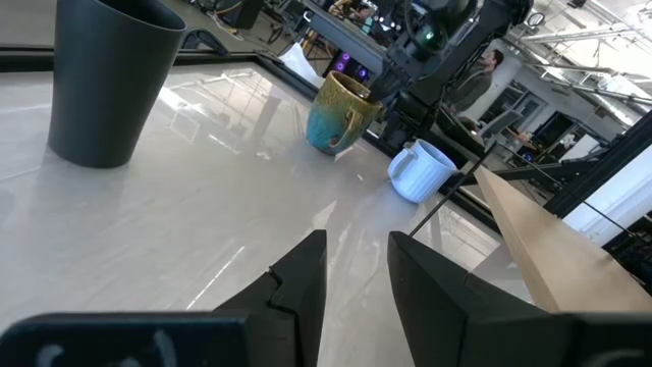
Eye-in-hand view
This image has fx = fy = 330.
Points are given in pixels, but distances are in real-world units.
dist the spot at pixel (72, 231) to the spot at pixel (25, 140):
10.2 centimetres
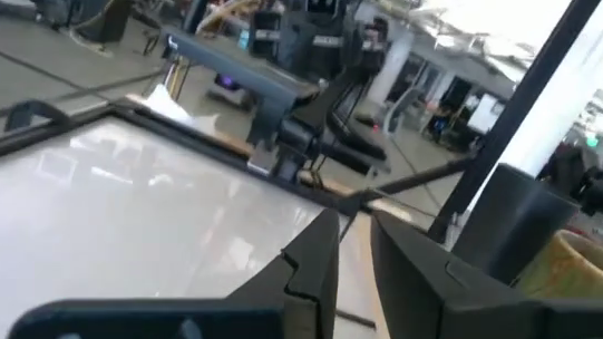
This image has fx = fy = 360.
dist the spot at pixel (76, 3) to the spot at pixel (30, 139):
414.5 centimetres
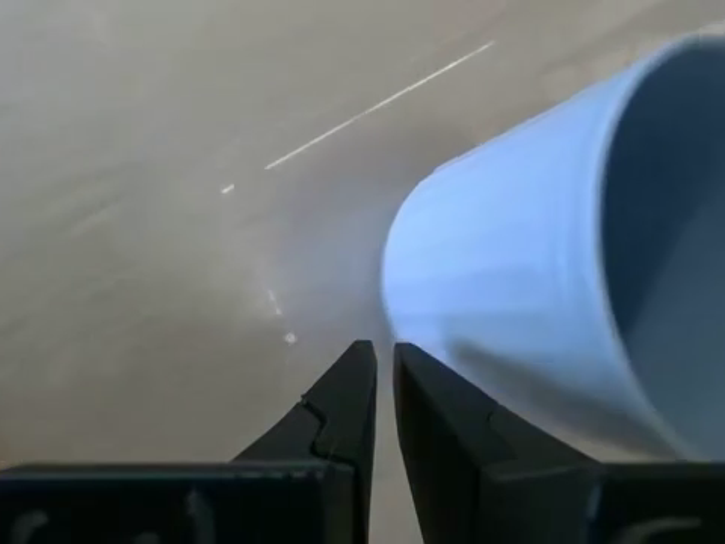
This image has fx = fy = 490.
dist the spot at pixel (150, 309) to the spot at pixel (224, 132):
6.7 centimetres
